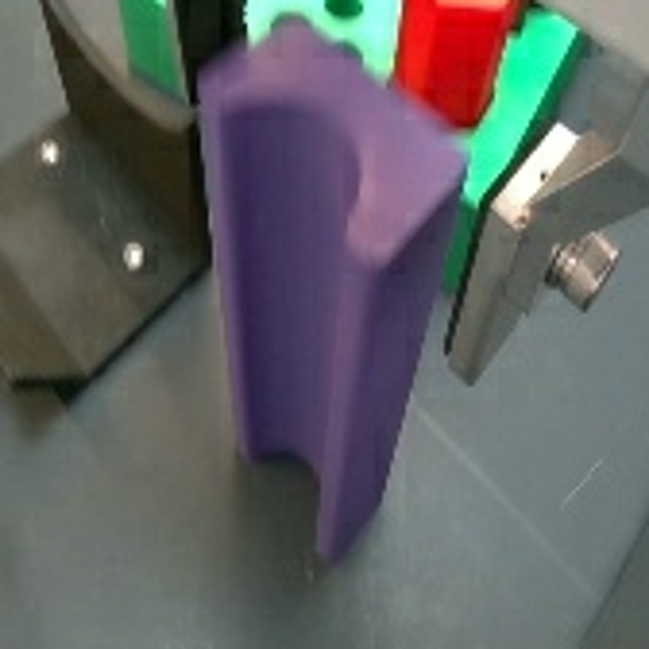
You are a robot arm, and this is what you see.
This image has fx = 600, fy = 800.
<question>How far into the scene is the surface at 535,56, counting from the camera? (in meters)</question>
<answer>0.312 m</answer>
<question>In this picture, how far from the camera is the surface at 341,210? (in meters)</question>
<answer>0.154 m</answer>
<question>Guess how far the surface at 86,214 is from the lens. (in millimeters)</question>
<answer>307 mm</answer>
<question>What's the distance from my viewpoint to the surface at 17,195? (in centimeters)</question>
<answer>31.0 cm</answer>
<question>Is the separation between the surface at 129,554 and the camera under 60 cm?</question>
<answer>yes</answer>
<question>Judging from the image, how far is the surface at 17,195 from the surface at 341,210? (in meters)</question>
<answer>0.230 m</answer>
